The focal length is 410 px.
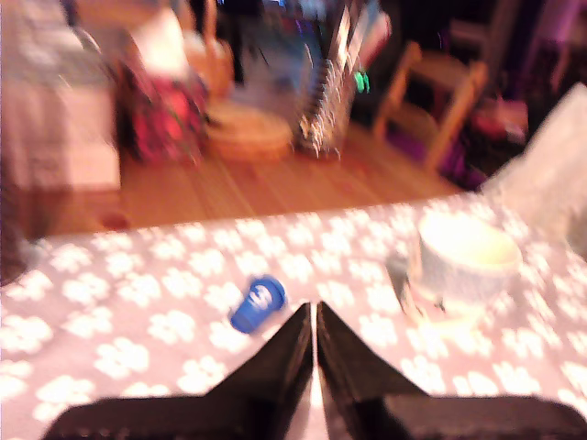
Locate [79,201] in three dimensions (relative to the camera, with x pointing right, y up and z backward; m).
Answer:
(-0.241, 0.025, -0.463)

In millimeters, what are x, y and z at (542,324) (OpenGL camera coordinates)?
(227, -94, -384)

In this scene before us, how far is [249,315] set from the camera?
0.312 m

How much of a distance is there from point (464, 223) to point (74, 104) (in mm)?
420

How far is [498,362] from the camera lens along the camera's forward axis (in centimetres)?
33.3

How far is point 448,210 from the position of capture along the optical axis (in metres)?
0.578

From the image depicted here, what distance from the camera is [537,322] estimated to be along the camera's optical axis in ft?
1.262

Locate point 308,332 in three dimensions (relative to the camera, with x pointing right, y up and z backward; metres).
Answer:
(0.003, -0.028, -0.106)

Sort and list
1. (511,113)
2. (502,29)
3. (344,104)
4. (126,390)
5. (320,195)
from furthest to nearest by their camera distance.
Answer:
(511,113)
(502,29)
(344,104)
(320,195)
(126,390)

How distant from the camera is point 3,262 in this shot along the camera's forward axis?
33.0 centimetres

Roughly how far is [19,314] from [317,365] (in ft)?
0.936

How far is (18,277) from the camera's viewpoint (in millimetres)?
339

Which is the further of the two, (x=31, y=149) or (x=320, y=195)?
(x=320, y=195)

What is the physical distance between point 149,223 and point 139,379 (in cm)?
20.5

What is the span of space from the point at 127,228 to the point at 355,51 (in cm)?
44.7

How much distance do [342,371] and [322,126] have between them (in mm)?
634

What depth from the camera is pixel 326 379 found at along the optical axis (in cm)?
10.0

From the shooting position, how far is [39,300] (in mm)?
320

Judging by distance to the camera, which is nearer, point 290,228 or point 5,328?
point 5,328

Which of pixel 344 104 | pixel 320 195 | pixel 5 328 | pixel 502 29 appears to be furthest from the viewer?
pixel 502 29

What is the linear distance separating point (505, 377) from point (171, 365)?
9.84 inches

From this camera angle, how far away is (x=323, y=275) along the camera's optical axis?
401 millimetres

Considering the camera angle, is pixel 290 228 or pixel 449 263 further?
pixel 290 228
